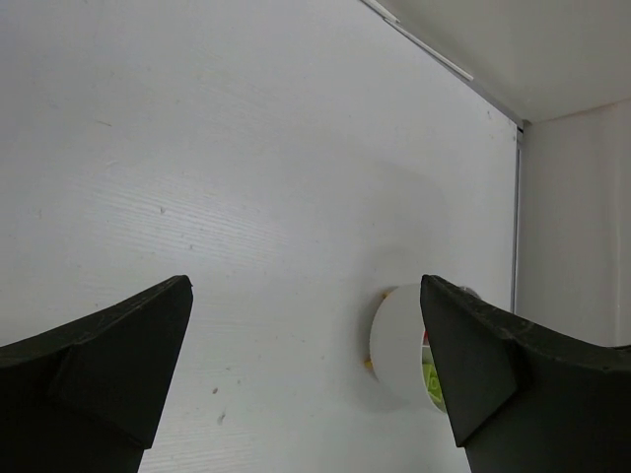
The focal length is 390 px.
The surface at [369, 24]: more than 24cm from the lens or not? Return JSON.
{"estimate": true}
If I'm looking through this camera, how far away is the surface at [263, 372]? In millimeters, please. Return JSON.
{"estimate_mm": 392}
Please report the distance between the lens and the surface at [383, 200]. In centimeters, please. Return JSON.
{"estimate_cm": 51.4}
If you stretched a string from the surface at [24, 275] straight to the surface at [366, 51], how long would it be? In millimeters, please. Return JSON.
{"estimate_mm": 456}
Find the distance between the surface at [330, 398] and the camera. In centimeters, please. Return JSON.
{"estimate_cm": 44.3}
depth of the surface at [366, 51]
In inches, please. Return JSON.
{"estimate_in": 20.1}
